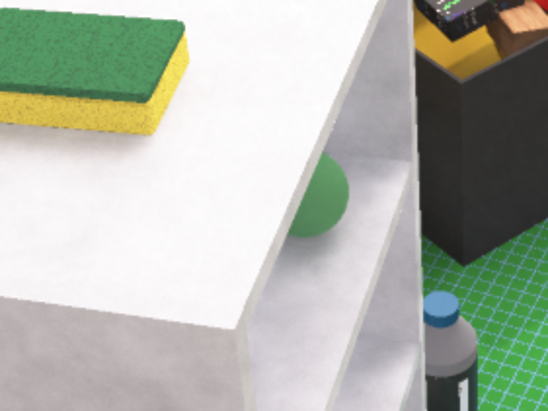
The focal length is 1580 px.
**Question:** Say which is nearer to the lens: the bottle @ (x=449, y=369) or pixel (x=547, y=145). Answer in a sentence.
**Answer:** The bottle @ (x=449, y=369) is closer to the camera.

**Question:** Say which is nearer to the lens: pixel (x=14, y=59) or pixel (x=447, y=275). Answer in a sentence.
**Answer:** Pixel (x=14, y=59) is closer to the camera.

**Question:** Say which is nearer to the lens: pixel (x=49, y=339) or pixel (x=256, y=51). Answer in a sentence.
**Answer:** Pixel (x=49, y=339) is closer to the camera.

